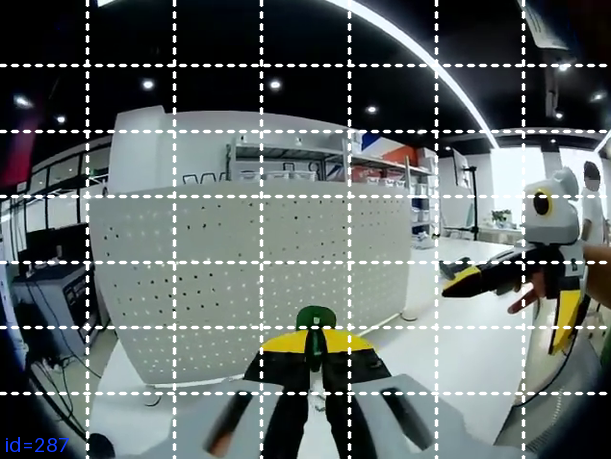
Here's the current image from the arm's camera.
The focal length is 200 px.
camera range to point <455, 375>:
9.4 inches
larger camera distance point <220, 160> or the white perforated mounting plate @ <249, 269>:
point <220, 160>
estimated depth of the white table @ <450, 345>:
13.1 inches
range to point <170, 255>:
10.2 inches
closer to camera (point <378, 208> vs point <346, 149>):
point <378, 208>
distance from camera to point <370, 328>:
18.7 inches
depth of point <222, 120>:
95.2 inches
